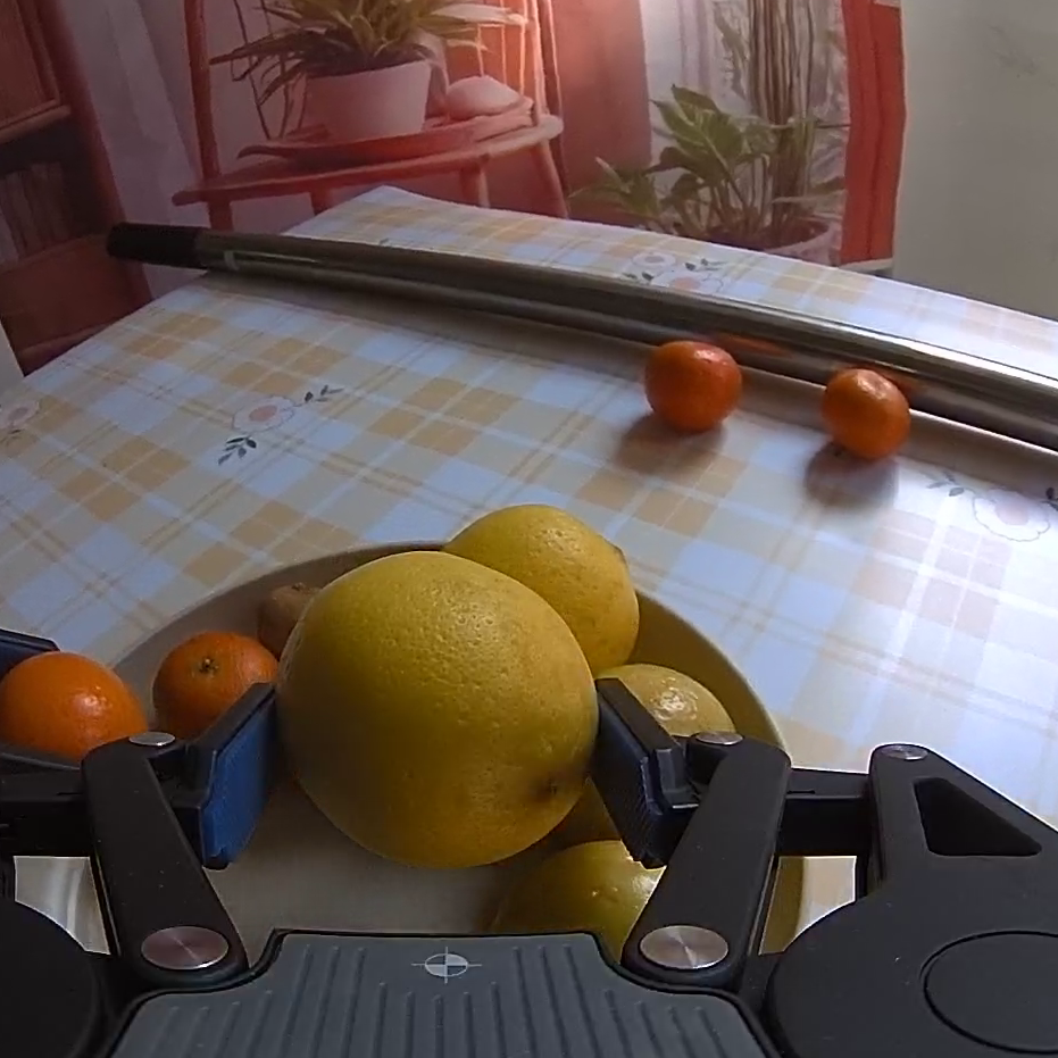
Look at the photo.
What is the depth value of the cream ceramic plate at [301, 877]? I need it in cm. Digits only.
Answer: 19.6
Calculate the distance from the cream ceramic plate at [301, 877] to the big lemon at [692, 708]. I need it in cm. Digits only.
Answer: 10.5
Would you mind estimating how wide the tangerine at [692, 380] is? I need it in cm. Digits only.
Answer: 3.8
what depth is the big lemon at [692, 708] at
I need it in cm. Digits only.
Answer: 17.3
